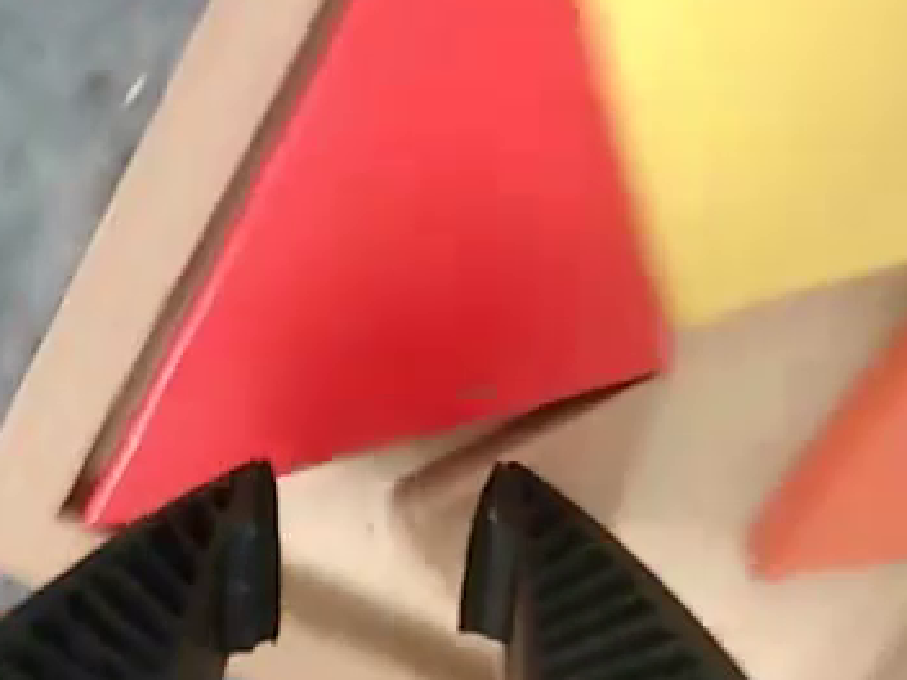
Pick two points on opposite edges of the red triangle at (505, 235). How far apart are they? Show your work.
Real size ~ 4.5 cm
Opposite edges: (287, 124), (661, 315)
Size in the image = sqrt((661 - 287)**2 + (315 - 124)**2) = 420 px
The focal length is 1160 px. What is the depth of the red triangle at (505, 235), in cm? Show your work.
Distance = focal length * real size / size in the image = 1160 * 4.5 / 420 = 12.4 cm
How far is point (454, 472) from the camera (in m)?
0.13
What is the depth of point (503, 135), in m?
0.12
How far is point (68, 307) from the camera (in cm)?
12.5
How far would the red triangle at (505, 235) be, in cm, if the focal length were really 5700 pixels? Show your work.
Distance = focal length * real size / size in the image = 5700 * 4.5 / 420 = 61.1 cm
